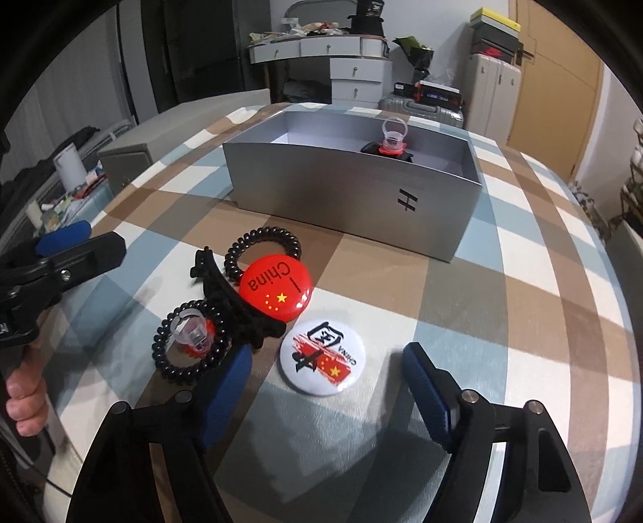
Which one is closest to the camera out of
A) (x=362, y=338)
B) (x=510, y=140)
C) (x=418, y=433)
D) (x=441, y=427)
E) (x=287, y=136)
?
(x=441, y=427)

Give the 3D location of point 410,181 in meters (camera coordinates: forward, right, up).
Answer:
(0.131, 0.048, 0.057)

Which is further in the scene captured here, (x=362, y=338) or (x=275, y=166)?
(x=275, y=166)

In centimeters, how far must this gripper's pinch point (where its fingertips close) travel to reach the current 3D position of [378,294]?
4.4

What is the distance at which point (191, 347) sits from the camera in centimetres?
11.7

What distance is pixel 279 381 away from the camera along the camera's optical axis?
0.116 metres

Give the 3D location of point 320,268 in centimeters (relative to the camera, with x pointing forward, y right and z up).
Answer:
(16.1, -0.5, 0.7)

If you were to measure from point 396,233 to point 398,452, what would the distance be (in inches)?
5.27

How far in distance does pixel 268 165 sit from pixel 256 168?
12 millimetres

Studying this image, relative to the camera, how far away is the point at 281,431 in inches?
3.93

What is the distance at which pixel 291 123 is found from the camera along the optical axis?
0.220 meters

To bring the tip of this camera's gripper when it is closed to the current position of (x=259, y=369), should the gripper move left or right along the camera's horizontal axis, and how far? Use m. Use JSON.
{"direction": "left", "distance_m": 0.037}

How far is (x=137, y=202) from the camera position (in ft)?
0.781

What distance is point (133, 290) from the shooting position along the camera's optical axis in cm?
15.2

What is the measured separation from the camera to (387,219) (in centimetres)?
15.8

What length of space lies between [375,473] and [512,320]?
12.7cm

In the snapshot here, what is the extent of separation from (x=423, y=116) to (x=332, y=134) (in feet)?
3.915

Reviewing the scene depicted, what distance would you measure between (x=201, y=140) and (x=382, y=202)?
39.5 centimetres

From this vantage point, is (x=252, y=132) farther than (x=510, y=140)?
No

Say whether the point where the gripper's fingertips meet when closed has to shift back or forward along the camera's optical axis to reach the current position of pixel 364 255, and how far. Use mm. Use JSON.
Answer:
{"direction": "forward", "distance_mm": 39}

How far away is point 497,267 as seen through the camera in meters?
0.160

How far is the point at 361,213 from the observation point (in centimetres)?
16.3

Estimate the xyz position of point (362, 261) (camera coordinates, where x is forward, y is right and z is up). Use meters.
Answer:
(0.165, 0.023, 0.012)

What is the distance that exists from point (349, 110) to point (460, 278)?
465mm

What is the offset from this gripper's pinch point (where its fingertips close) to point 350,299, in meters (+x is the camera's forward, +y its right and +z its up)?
(0.017, 0.012, 0.025)

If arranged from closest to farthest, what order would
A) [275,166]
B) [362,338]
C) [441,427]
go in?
[441,427] → [362,338] → [275,166]

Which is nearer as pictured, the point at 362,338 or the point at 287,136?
the point at 362,338
